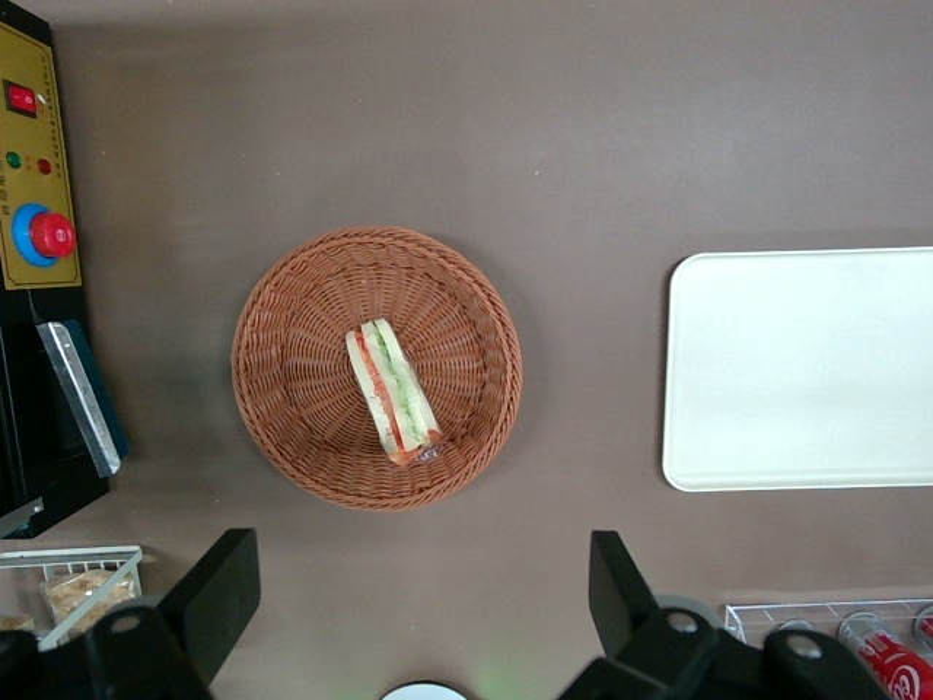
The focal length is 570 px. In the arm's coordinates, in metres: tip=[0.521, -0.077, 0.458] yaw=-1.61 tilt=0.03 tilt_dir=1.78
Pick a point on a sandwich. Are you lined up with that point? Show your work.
Sandwich: pixel (392, 393)
Where the gripper would land: (468, 334)
Gap right in the picture ~ -0.071 m
Gap up in the picture ~ -0.045 m
Picture right, in the arm's axes = (cos(yaw), sin(yaw)) = (cos(-1.61), sin(-1.61)) = (-0.039, -0.999)
Picture up, in the arm's axes = (-sin(yaw), cos(yaw)) = (0.999, -0.039)
Move = gap right * picture right + gap up * picture up = -0.071 * (-0.039, -0.999) + (-0.045) * (0.999, -0.039) = (-0.042, 0.073) m
New position = tip + move = (0.521, -0.077) + (-0.042, 0.073) = (0.479, -0.004) m
Distance to move = sqrt((-0.042)**2 + 0.073**2) = 0.084 m
Lined up (within 0.02 m)? 0.084 >= 0.02, so no
